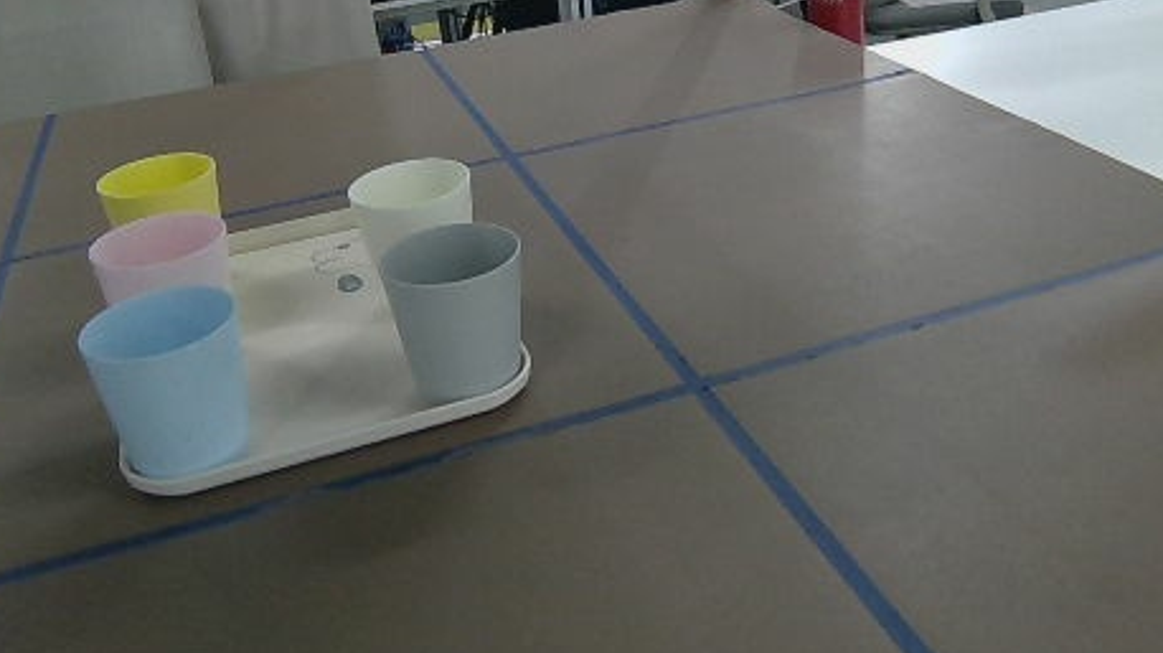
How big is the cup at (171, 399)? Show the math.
True size: about 9.7 cm
Opposite edges: (149, 292), (187, 473)
Size in pixels = sqrt((187 - 149)^2 + (473 - 292)^2) = 185 px
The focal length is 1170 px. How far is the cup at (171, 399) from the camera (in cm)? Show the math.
Depth = focal length * true size / size in pixels = 1170 * 9.7 / 185 = 61.3 cm
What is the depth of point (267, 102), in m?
1.212
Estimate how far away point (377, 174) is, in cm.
75.7
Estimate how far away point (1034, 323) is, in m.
0.674
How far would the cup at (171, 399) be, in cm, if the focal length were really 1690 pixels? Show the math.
Depth = focal length * true size / size in pixels = 1690 * 9.7 / 185 = 88.6 cm
